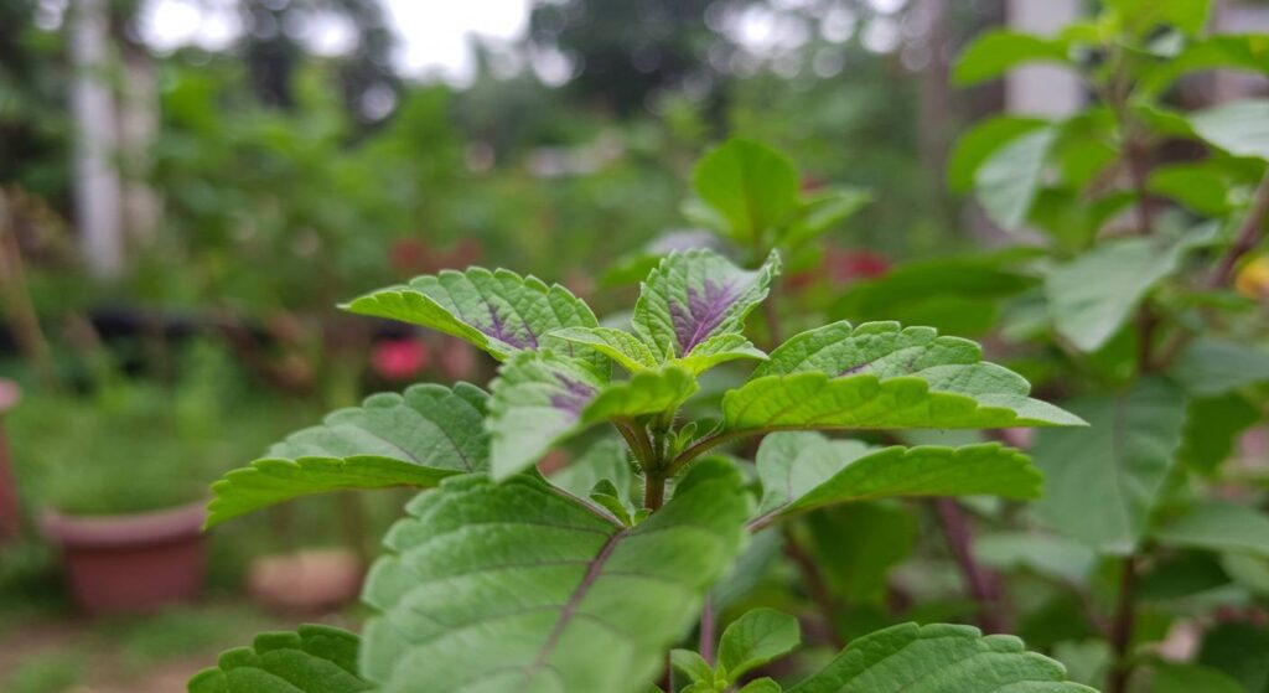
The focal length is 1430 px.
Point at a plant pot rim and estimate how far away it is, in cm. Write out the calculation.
Position in the image: (124, 527)
Opposite edges: (45, 531), (206, 520)
Size in the image = √((206 - 45)² + (531 - 520)²) = 161 px
Physical size ≈ 24.4 cm
Depth = focal length · physical size / size in the image = 1430 · 24.4 / 161 = 216.7 cm
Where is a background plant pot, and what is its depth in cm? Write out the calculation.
Position in the image: (130, 557)
Opposite edges: (63, 557), (206, 557)
Size in the image = 206 - 63 = 143 px
Physical size ≈ 21.6 cm
Depth = focal length · physical size / size in the image = 1430 · 21.6 / 143 = 216.0 cm
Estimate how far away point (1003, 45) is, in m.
1.04
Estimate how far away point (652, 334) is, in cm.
79.3
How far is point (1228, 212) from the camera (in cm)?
98.3
